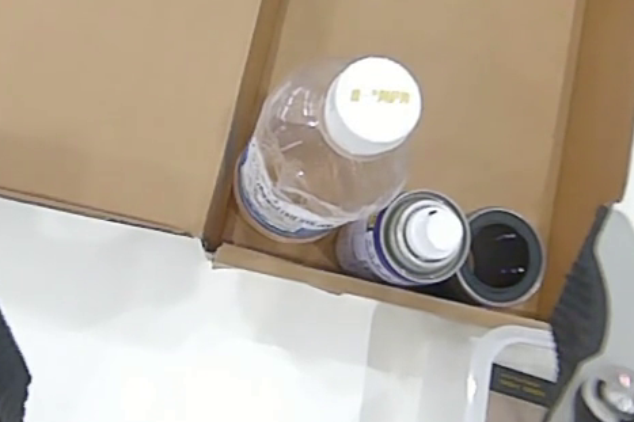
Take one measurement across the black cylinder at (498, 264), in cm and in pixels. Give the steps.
True size ≈ 5.2 cm
Endpoints: (482, 307), (518, 215)
Size in pixels = √((518 - 482)² + (307 - 215)²) = 99 px
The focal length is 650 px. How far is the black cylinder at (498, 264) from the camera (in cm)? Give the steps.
Depth = focal length × true size / size in pixels = 650 × 5.2 / 99 = 34.1 cm
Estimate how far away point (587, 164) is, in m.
0.39
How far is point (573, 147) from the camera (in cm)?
40.8
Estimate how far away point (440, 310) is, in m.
0.33
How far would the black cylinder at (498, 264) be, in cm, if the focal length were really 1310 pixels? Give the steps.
Depth = focal length × true size / size in pixels = 1310 × 5.2 / 99 = 68.8 cm
